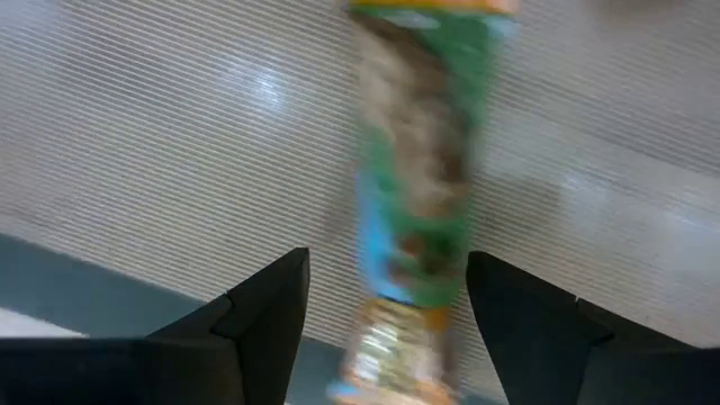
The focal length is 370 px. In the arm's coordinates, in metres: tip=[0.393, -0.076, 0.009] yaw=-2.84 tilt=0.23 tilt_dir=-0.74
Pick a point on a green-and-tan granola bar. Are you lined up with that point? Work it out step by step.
Green-and-tan granola bar: at (419, 191)
Going straight down, the gripper lands at: (396, 269)
Gap right in the image ~ 0.006 m
Gap up in the image ~ 0.024 m
Image right, in the arm's axes = (cos(yaw), sin(yaw)) = (cos(-2.84), sin(-2.84)) = (-0.955, -0.297)
Image up, in the arm's axes = (-sin(yaw), cos(yaw)) = (0.297, -0.955)
Move = gap right * image right + gap up * image up = 0.006 * (-0.955, -0.297) + 0.024 * (0.297, -0.955) = (0.001, -0.025) m
Target = tip + move = (0.393, -0.076) + (0.001, -0.025) = (0.394, -0.101) m
Length of the move = sqrt(0.001**2 + (-0.025)**2) = 0.025 m
Lined up (within 0.02 m)? 0.025 >= 0.02, so no
